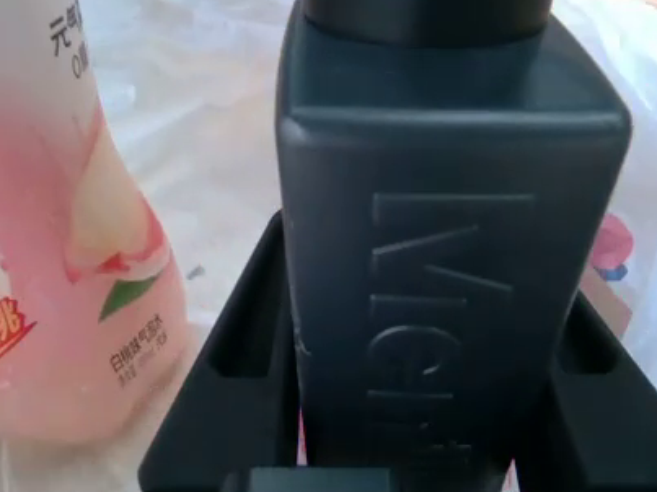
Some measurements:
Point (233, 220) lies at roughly 0.209 m from the camera.
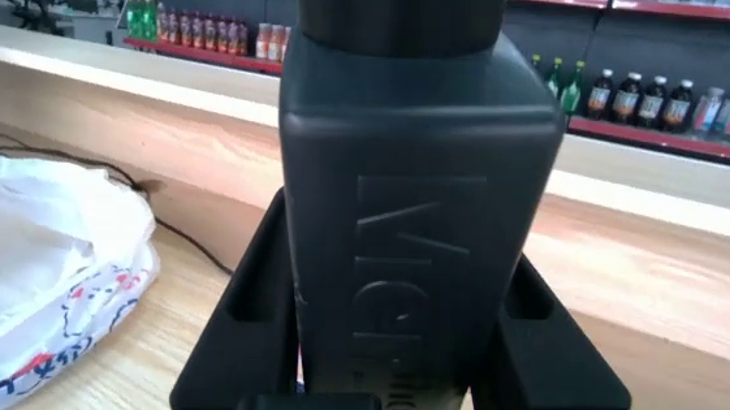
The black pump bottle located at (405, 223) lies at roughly 0.061 m from the camera.
